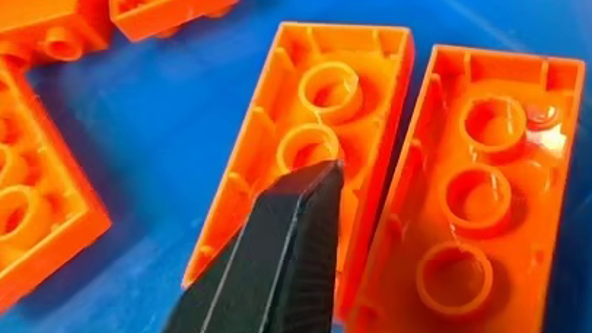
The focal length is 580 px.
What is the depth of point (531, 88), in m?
0.116
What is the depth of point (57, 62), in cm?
15.5
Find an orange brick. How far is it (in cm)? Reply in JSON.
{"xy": [451, 303], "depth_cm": 9.8}
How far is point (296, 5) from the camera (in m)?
0.150
